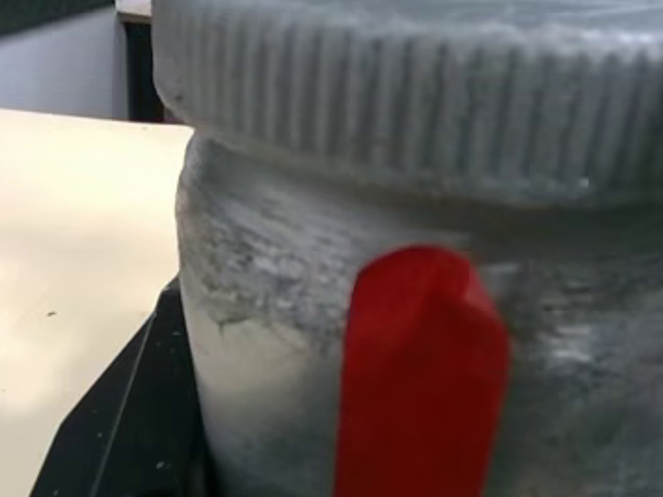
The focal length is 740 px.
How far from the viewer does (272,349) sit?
0.188ft

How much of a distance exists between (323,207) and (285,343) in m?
0.011

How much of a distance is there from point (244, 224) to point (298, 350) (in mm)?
11

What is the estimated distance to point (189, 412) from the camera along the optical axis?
65 millimetres

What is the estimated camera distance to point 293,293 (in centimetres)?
5.6

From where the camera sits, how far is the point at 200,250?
60mm

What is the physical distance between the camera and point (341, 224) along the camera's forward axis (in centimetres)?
5.5

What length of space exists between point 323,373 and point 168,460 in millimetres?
15

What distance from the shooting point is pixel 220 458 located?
6.3cm

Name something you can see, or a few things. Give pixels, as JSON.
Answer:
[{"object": "jar", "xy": [462, 391]}]

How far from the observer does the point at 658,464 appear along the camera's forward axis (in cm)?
5.7

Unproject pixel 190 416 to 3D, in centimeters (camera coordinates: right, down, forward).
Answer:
(-1.2, 1.5, 6.4)

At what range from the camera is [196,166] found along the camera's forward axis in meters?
0.061

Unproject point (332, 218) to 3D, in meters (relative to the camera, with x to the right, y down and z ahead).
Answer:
(0.000, -0.002, 0.055)
